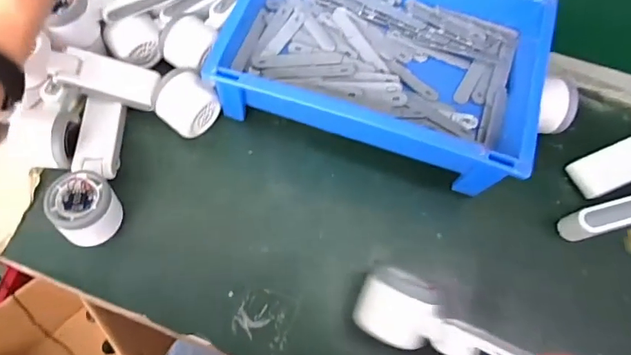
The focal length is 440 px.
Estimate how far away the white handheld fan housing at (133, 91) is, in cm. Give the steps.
Opposite edges: (54, 49), (216, 120)
True size ≈ 18.8 cm
Size in pixels = sqrt((216 - 54)^2 + (120 - 49)^2) = 177 px
Depth = focal length * true size / size in pixels = 440 * 18.8 / 177 = 46.7 cm
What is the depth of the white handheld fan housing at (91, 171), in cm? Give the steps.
Opposite edges: (88, 97), (84, 247)
True size ≈ 15.0 cm
Size in pixels = sqrt((88 - 84)^2 + (247 - 97)^2) = 150 px
Depth = focal length * true size / size in pixels = 440 * 15.0 / 150 = 44.0 cm
